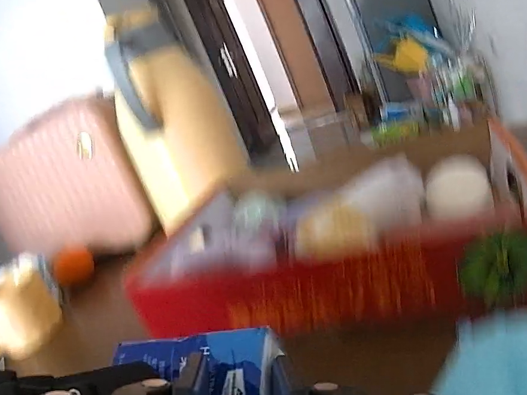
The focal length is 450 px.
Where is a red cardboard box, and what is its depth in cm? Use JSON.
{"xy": [431, 269], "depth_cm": 25.9}
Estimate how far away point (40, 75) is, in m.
2.806
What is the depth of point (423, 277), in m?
0.264
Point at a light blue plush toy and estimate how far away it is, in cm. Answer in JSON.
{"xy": [517, 368], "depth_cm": 17.3}
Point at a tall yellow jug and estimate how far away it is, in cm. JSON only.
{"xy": [175, 122], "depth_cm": 50.9}
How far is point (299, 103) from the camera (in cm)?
486.1
